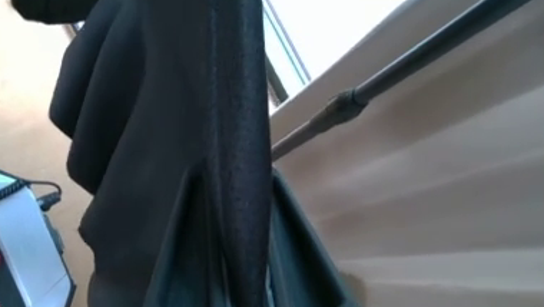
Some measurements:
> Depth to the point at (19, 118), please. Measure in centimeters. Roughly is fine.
It's 108 cm away.
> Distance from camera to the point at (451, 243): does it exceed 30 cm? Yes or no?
yes
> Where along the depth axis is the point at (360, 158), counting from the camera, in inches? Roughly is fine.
Looks like 38 in.
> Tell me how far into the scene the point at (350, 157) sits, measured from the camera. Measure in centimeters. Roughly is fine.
About 100 cm.
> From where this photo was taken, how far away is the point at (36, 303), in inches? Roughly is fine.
The camera is 32 in from the point at (36, 303).
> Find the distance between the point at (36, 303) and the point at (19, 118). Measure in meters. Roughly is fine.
They're about 0.49 m apart.
